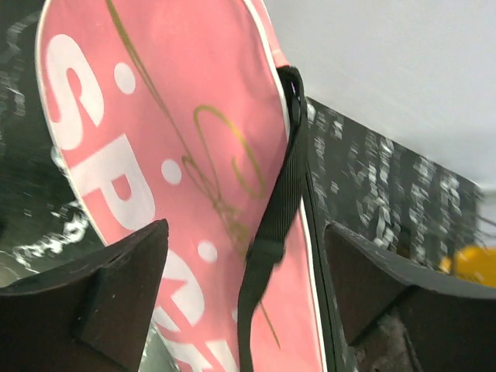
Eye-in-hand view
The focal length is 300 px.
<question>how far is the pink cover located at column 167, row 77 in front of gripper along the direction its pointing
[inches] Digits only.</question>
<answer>3.6</answer>
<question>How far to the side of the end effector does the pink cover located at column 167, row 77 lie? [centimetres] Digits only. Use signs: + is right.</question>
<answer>-4.9</answer>
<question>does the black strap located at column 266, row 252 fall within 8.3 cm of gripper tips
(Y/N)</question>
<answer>Y.</answer>
